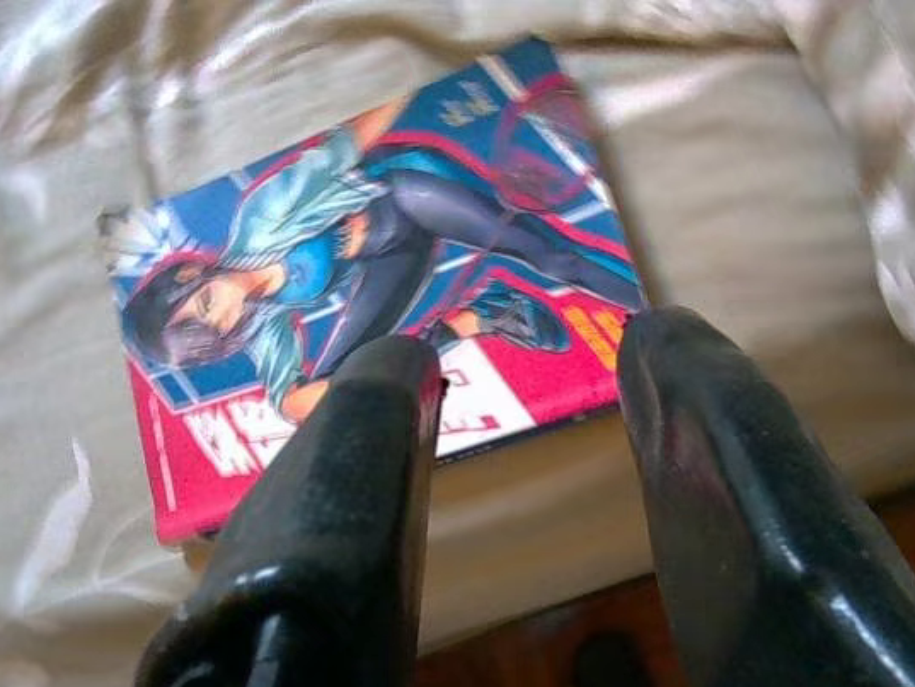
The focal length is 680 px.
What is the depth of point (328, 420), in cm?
6.8
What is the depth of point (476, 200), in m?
0.266
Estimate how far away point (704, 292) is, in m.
0.243
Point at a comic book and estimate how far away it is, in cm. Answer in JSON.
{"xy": [448, 217], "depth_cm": 26.8}
